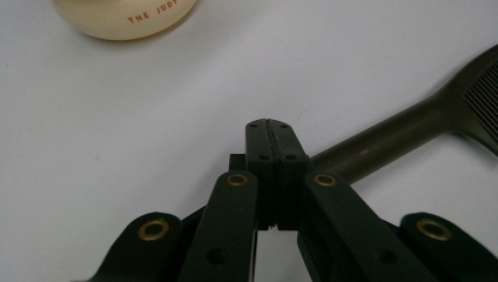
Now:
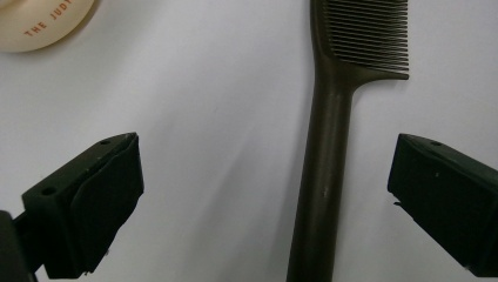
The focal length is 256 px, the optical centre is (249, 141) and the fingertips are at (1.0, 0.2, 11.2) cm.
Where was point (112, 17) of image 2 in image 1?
[203, 24]
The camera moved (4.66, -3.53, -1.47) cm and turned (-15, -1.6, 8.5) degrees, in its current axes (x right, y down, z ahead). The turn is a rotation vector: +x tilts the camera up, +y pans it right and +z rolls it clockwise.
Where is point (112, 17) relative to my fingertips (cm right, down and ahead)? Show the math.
Same point in image 1: (203, 24)
Lens distortion: small
With the camera's turn undone = (203, 24) rotated by (15, 1.6, -8.5) degrees = (178, -59)
Shift in y = -59 − 17 = -76 px
Pixels from centre = -59 − 141 = -200 px
Depth = (focal length × move down − pixels from centre × move ahead) / shift = (256 × (-3.53) − (-200) × (-1.47)) / (-76) = (-903.68 − 294) / (-76) = -1197.68 / (-76) = 15.8 cm
Right of the camera ≈ -8.6 cm
Down from the camera ≈ -7.8 cm
Offset = (right, down, depth) − fingertips = (-8.6, -7.8, 15.8) − (1.0, 0.2, 11.2) = (-9.6, -8.0, 4.6) cm
Is that point where the fingertips would close? no
